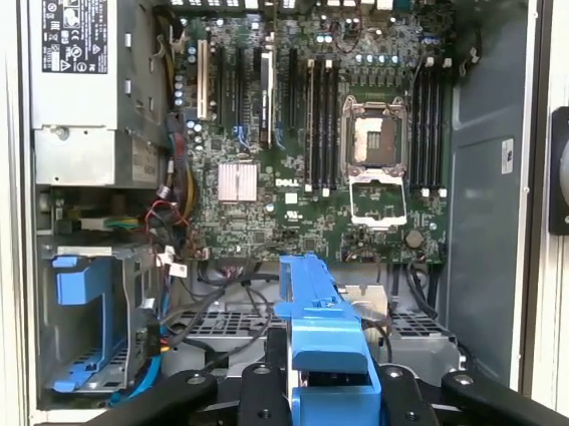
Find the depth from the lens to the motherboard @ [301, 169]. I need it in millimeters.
about 468 mm
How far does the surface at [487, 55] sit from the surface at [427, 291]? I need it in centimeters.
about 28 cm
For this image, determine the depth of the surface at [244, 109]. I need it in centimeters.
about 46 cm
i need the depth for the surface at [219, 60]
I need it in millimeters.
about 453 mm
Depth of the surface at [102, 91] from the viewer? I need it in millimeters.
about 312 mm
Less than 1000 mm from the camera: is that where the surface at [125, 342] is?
yes
